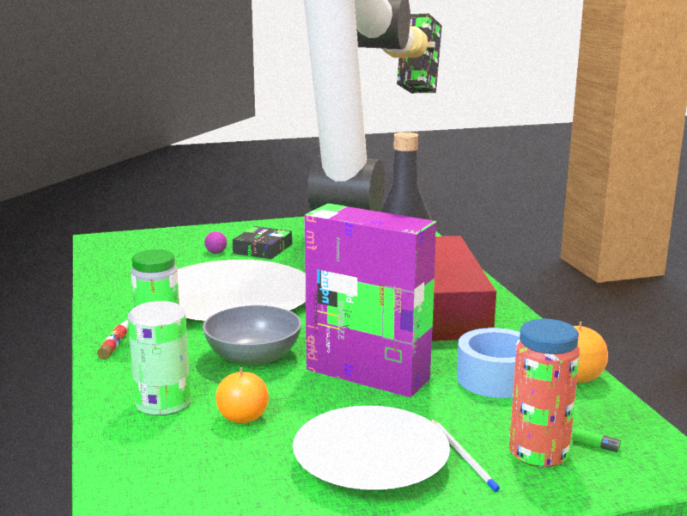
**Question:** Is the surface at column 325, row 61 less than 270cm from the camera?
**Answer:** yes

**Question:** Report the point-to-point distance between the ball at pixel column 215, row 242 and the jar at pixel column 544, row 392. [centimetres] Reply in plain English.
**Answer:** The distance separating the ball at pixel column 215, row 242 and the jar at pixel column 544, row 392 is roughly 79.8cm.

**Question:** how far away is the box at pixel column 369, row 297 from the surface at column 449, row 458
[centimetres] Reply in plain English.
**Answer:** The box at pixel column 369, row 297 lies at a distance from the surface at column 449, row 458 of about 22.1cm.

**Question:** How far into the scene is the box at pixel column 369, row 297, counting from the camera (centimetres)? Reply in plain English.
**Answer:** Seen from the camera, the box at pixel column 369, row 297 lies at a depth of 108.9cm.

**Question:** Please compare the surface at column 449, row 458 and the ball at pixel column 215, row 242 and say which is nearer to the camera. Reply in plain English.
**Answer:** From the camera's viewpoint, the closer of the surface at column 449, row 458 and the ball at pixel column 215, row 242 is the surface at column 449, row 458.

